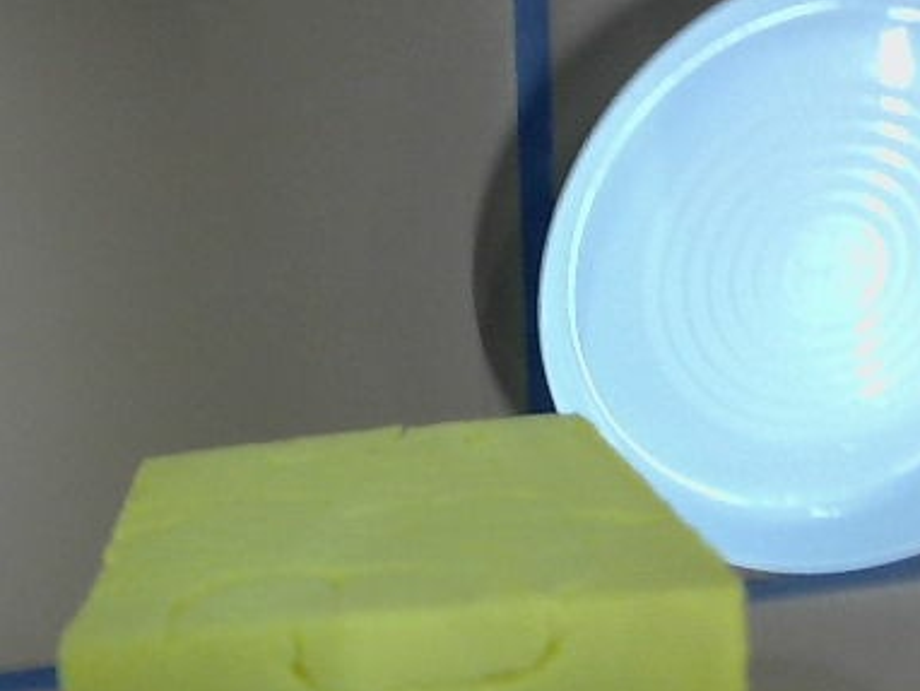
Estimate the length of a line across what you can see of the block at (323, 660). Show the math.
True size ~ 6.3 cm
Opposite edges: (61, 660), (745, 660)
Size in the image = 745 - 61 = 684 px
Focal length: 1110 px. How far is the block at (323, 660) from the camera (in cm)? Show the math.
Distance from the camera = focal length * true size / size in the image = 1110 * 6.3 / 684 = 10.2 cm
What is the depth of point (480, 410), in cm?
34.1
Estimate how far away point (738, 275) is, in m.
0.33
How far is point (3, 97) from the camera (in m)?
0.30
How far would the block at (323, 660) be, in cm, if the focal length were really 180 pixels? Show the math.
Distance from the camera = focal length * true size / size in the image = 180 * 6.3 / 684 = 1.7 cm
